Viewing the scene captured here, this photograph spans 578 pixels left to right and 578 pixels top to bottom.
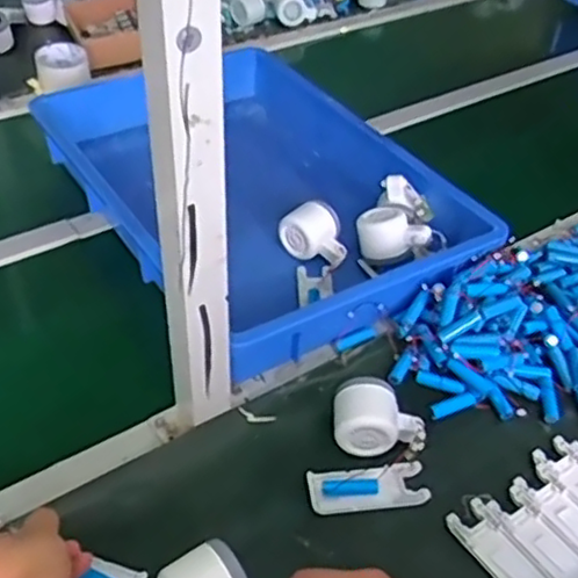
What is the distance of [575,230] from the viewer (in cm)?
97.5

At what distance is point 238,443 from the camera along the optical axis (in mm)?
696

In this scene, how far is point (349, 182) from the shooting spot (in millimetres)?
1047

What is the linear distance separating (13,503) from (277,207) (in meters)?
0.512

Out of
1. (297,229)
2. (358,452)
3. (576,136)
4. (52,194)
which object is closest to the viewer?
(358,452)

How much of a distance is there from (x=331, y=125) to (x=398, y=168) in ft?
0.534

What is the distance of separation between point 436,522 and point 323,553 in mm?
103

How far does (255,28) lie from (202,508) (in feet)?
3.762

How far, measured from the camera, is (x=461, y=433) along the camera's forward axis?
0.725m

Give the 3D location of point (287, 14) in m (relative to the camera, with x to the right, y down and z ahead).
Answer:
(-0.003, -0.558, 1.526)

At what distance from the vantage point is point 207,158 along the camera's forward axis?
0.528 meters

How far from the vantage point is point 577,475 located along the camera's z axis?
69.5 cm

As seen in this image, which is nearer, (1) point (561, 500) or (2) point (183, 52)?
(2) point (183, 52)

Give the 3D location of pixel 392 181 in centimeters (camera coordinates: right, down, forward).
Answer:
(12.8, -13.2, 91.5)

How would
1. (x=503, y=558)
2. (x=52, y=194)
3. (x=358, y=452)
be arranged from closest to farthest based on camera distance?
(x=503, y=558), (x=358, y=452), (x=52, y=194)

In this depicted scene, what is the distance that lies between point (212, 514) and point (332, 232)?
1.276 ft

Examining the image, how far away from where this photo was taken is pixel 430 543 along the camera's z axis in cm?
64.0

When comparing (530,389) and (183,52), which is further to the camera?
(530,389)

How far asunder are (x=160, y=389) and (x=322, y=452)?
0.178 metres

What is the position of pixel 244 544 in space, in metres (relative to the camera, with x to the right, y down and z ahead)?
(-0.038, 0.219, 0.635)

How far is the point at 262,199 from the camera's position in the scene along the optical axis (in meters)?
1.066

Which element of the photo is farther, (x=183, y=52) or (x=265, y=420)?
(x=265, y=420)

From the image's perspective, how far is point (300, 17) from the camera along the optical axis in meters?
1.534
